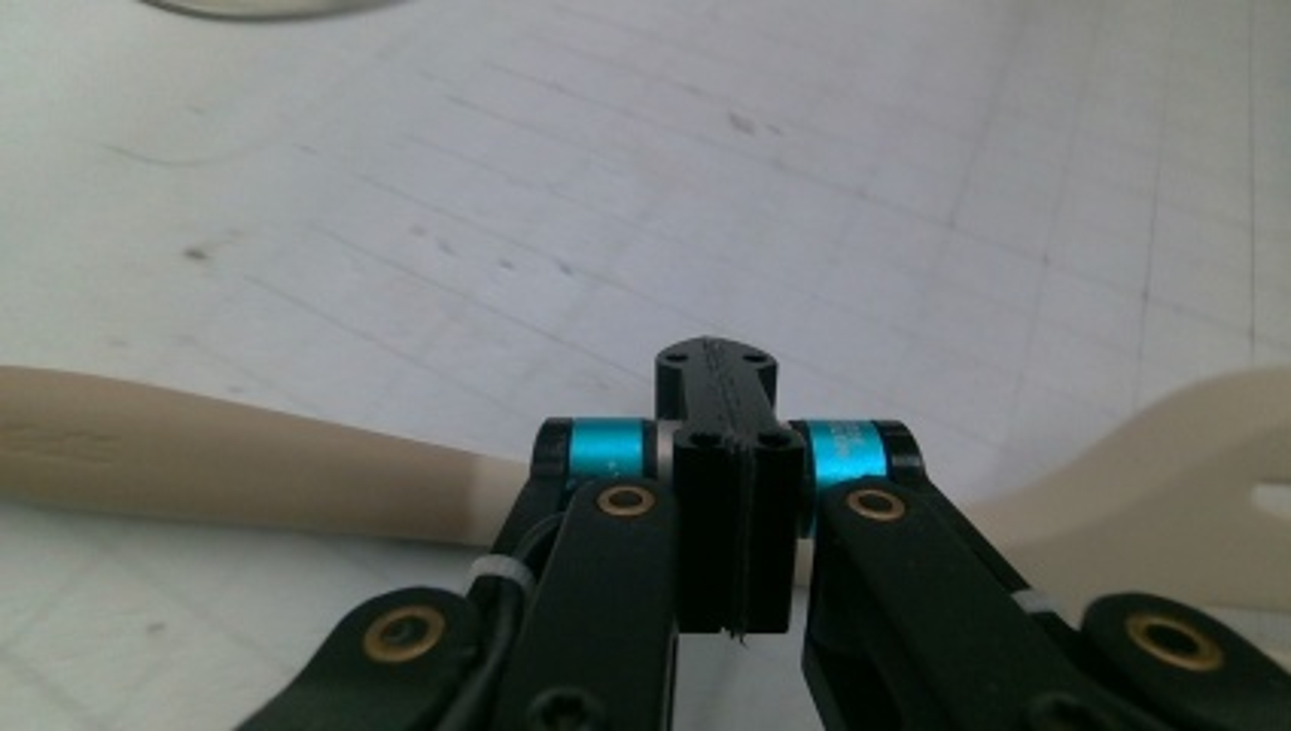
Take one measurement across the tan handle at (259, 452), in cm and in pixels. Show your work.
Physical size ≈ 1.9 cm
Edge pixels: (252, 521), (264, 412)
Size in pixels = √((264 - 252)² + (521 - 412)²) = 110 px
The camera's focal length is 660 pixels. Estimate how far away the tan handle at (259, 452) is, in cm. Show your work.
Distance = focal length × physical size / size in pixels = 660 × 1.9 / 110 = 11.4 cm
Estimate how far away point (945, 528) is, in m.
0.060
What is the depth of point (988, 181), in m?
0.182
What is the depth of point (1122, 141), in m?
0.194
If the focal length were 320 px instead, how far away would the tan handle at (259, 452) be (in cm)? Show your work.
Distance = focal length × physical size / size in pixels = 320 × 1.9 / 110 = 5.5 cm
